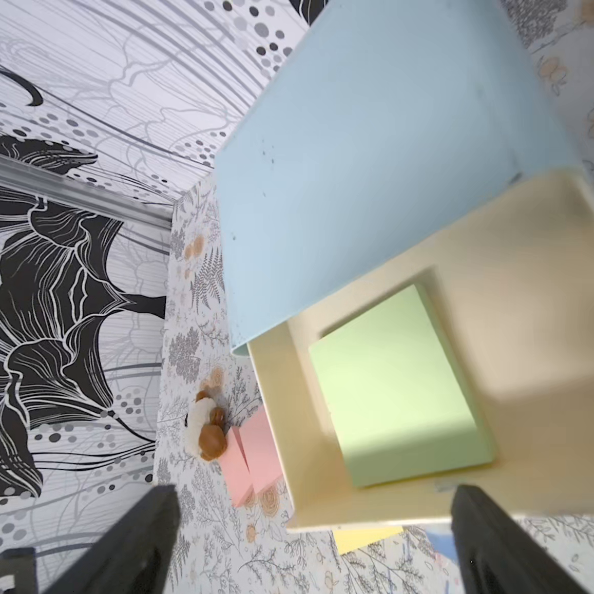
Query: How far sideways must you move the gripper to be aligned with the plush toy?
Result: Left by 15.0 cm
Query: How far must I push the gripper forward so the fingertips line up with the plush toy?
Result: 27.5 cm
